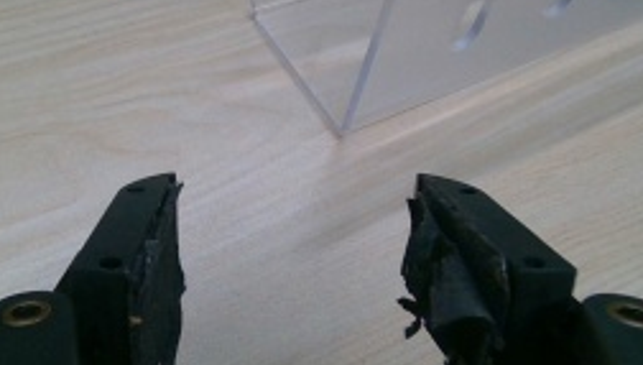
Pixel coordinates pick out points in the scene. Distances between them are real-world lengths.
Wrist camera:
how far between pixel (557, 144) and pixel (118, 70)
~155mm
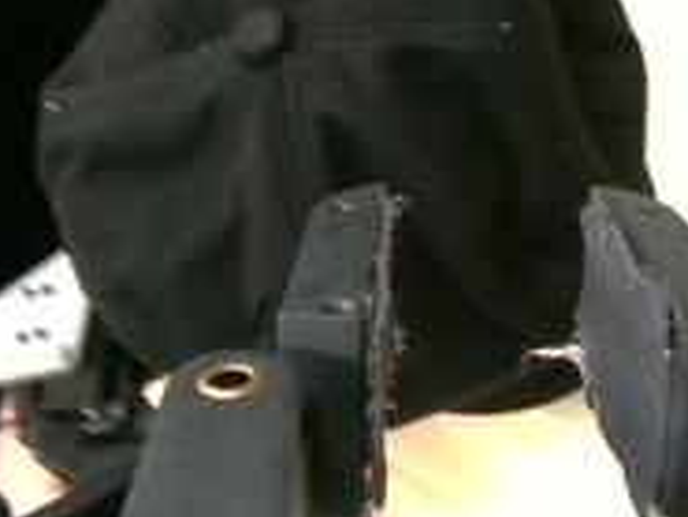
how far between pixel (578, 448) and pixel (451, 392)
~130mm
